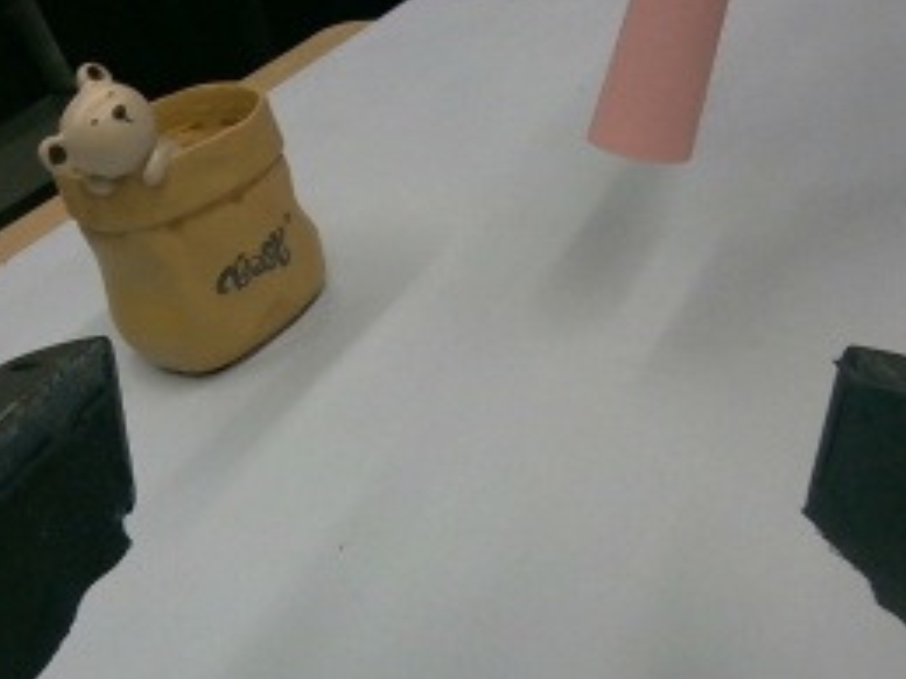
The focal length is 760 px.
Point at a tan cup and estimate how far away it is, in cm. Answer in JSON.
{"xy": [201, 239], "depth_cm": 25.0}
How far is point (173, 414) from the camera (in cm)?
26.8
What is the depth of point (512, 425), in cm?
22.9
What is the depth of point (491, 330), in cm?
26.5
